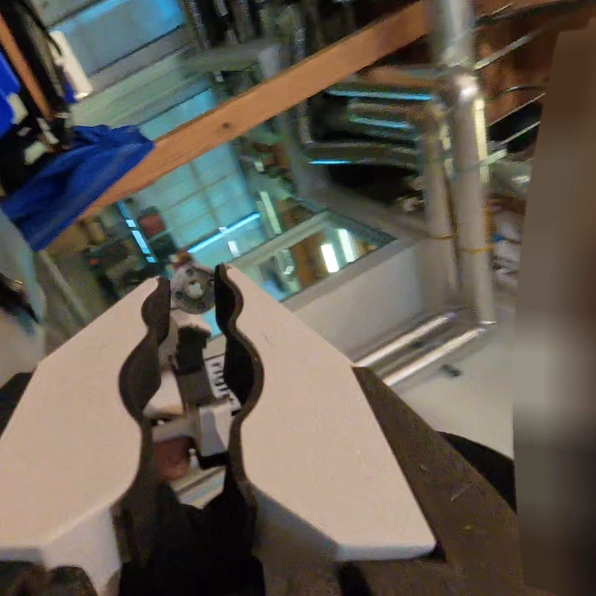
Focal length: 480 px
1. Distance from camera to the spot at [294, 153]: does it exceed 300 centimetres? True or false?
true
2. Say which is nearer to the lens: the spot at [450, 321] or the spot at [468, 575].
The spot at [468, 575] is closer to the camera.
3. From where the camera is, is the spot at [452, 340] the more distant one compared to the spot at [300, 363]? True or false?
true
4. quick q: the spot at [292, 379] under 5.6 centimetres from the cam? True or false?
false
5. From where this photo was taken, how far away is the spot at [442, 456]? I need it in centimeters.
Roughly 8.3 centimetres from the viewpoint.
